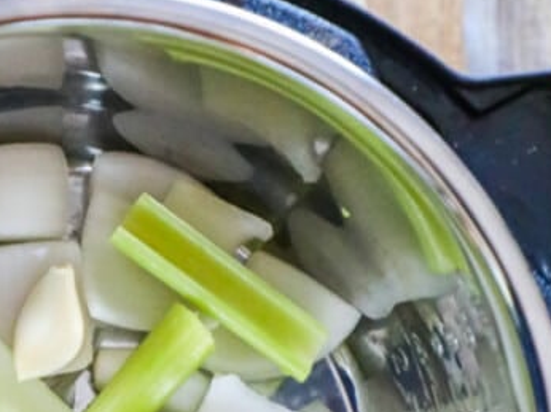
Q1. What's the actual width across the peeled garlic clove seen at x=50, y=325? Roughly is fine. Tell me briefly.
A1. Around 2 cm across.

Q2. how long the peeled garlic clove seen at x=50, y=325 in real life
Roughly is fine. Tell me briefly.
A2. I'd guess 3 cm.

